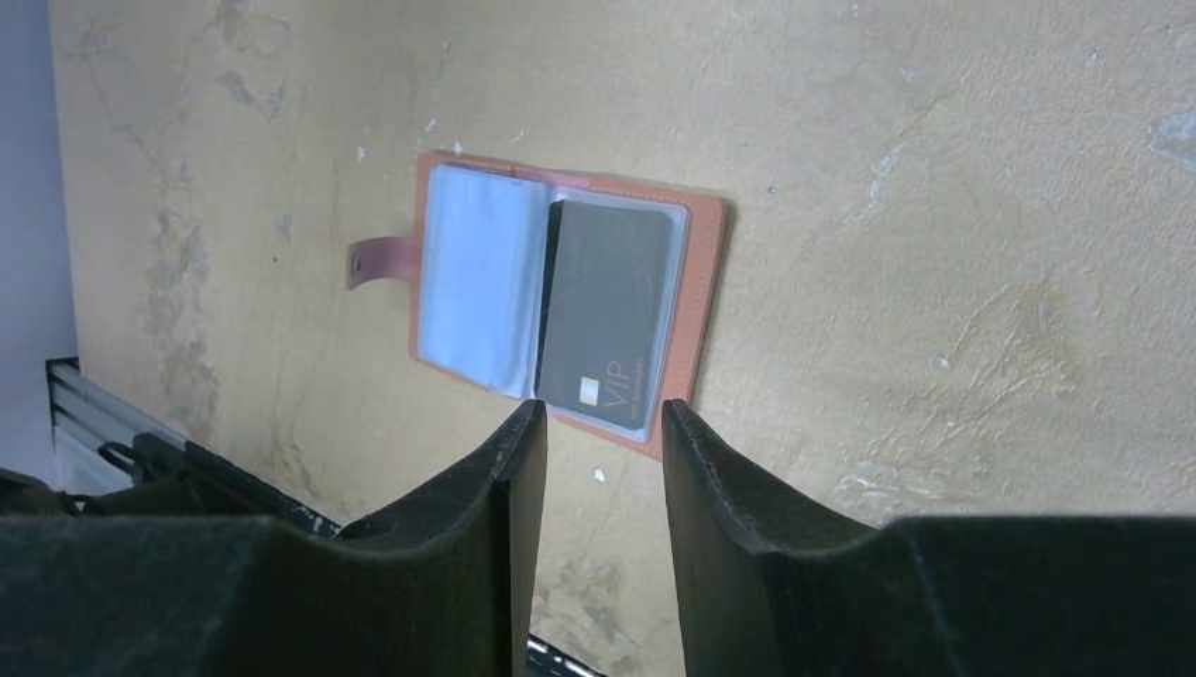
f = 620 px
Before I go further, how long is the black credit card @ (608, 268)?
Around 0.08 metres, longest side.
Tell me how far into the scene the black credit card @ (608, 268) sits, measured from the camera.
It's about 0.24 metres away.
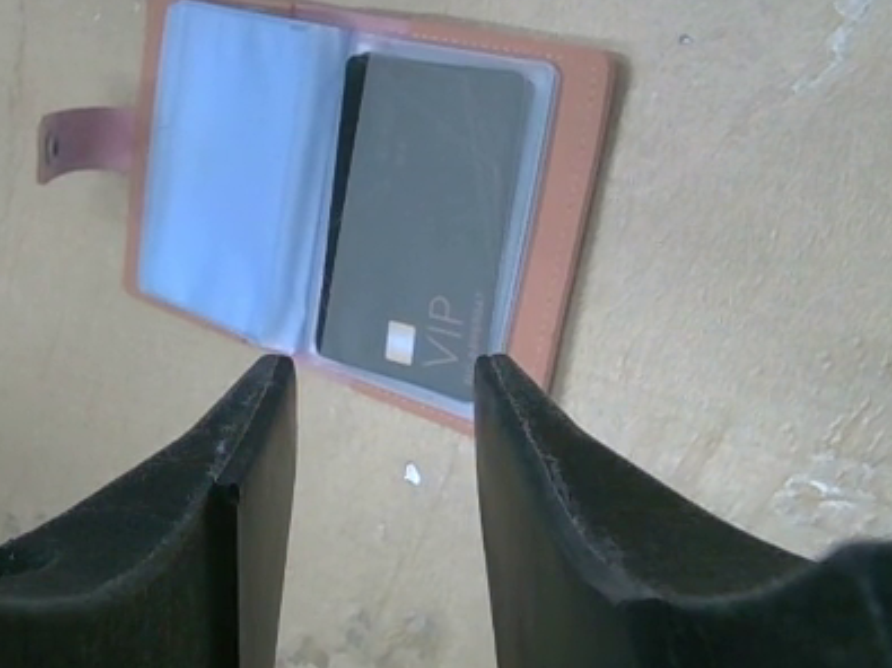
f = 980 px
Tell me how far into the scene the black credit card @ (432, 116) sits, measured from the camera.
It's about 0.26 metres away.
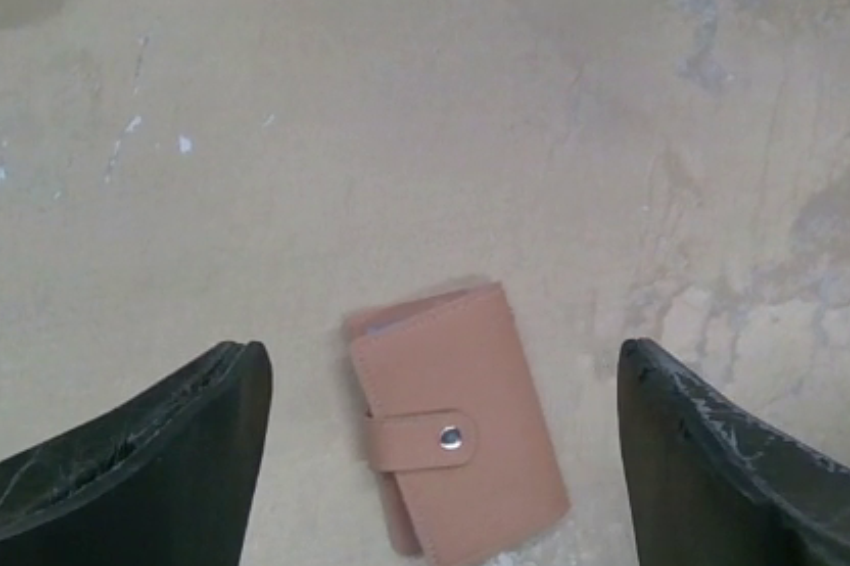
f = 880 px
Tell me how far into the scene the card holder @ (458, 440) sits, measured from the camera.
It's about 0.37 metres away.
